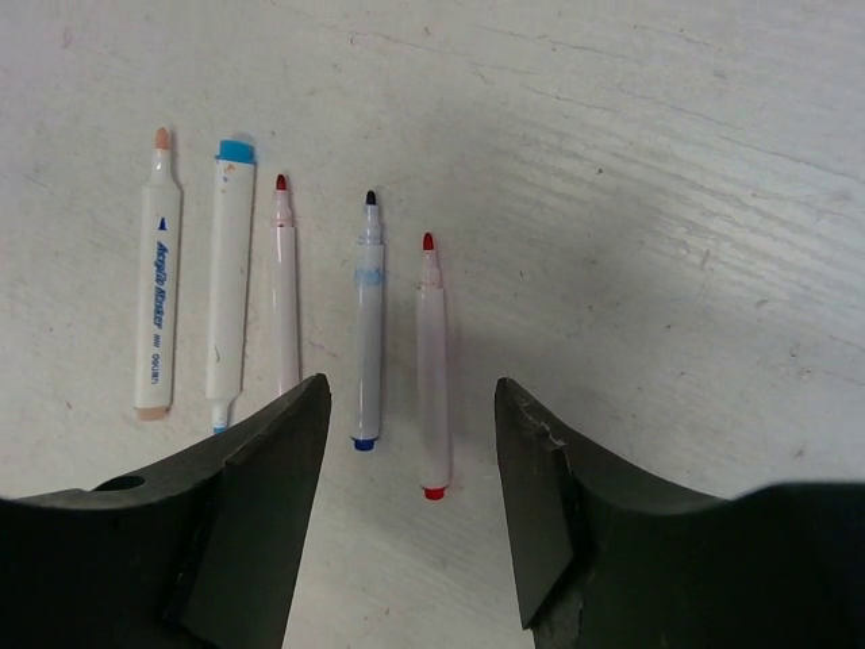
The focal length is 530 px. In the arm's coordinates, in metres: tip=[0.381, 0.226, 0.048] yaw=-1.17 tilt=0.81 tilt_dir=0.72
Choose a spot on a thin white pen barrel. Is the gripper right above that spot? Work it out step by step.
Thin white pen barrel: pixel (371, 256)
Going straight down, the gripper lands at: (441, 371)
Error right in the picture ≈ -0.021 m
Error up in the picture ≈ 0.037 m
Picture right, in the arm's axes = (cos(yaw), sin(yaw)) = (cos(-1.17), sin(-1.17)) = (0.390, -0.921)
Picture up, in the arm's axes = (-sin(yaw), cos(yaw)) = (0.921, 0.390)
Move = error right * picture right + error up * picture up = -0.021 * (0.390, -0.921) + 0.037 * (0.921, 0.390) = (0.026, 0.034) m
Goal = tip + move = (0.381, 0.226) + (0.026, 0.034) = (0.407, 0.260) m
Distance to move = sqrt(0.026^2 + 0.034^2) = 0.043 m
Lined up (within 0.02 m)? 0.043 >= 0.02, so no
